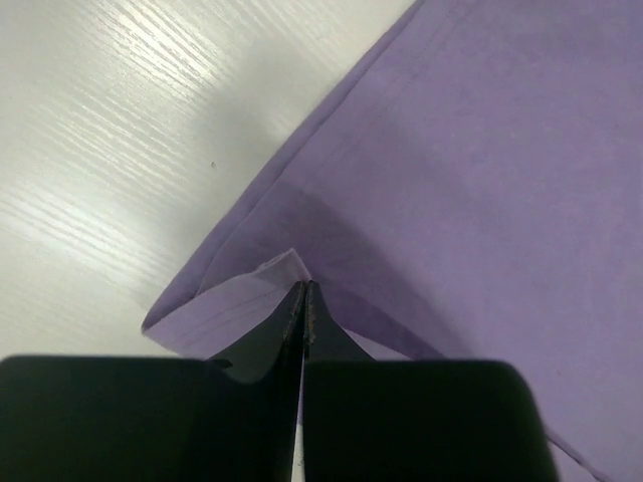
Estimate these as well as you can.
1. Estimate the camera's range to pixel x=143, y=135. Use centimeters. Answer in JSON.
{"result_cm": 17.6}
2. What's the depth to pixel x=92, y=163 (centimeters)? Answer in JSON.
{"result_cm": 17.6}
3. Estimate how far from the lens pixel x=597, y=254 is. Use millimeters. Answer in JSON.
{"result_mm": 249}
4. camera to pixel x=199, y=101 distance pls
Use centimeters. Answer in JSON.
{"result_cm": 17.6}
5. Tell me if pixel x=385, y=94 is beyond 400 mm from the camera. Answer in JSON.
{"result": false}
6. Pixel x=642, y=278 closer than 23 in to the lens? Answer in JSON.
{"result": true}
